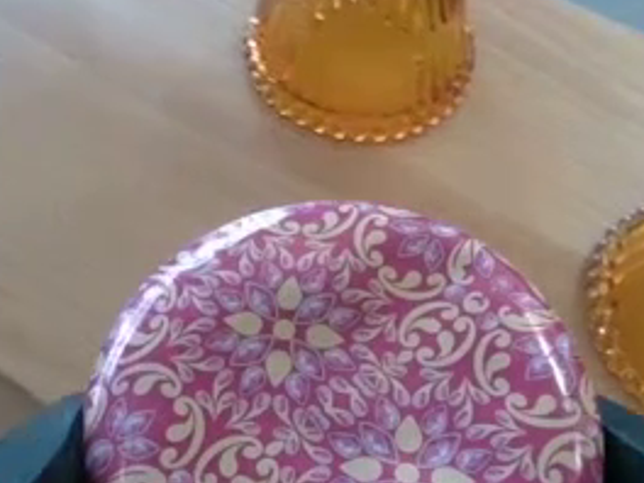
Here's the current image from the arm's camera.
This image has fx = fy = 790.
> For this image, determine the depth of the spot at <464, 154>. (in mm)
roughly 230 mm
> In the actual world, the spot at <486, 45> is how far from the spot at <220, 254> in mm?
roughly 175 mm
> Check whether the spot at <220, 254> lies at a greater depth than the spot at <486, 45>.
no
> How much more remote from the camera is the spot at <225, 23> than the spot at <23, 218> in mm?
roughly 38 mm
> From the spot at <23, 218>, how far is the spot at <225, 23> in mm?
roughly 88 mm
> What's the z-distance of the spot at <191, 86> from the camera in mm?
roughly 237 mm
